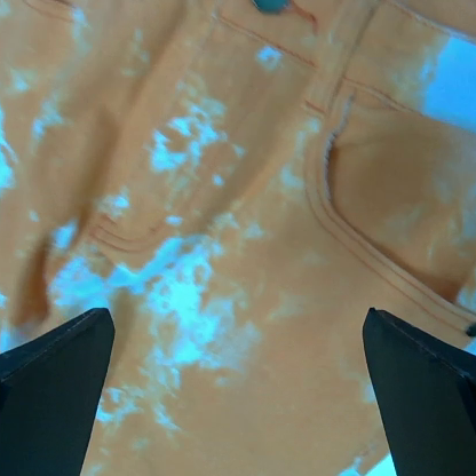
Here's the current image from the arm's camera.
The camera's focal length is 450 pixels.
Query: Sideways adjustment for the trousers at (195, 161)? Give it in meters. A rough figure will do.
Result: left 0.02
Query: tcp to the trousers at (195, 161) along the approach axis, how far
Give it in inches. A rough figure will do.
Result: 4
